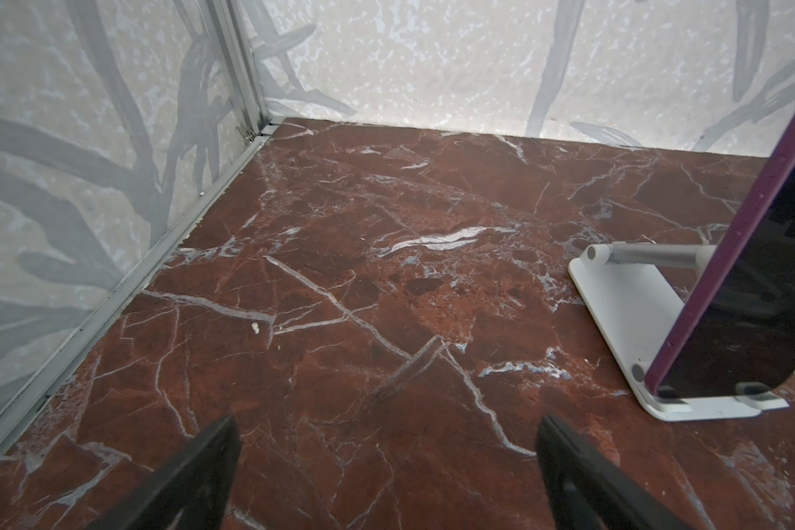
L/R of the white stand seen at <633, 301> w.r.t. gripper ... Right.
estimated depth of the purple-edged phone seen at <743, 334> ... 138 mm.
the purple-edged phone seen at <743, 334> left/right of gripper ... Right.
viewer distance to the white stand seen at <633, 301> ... 207 mm.
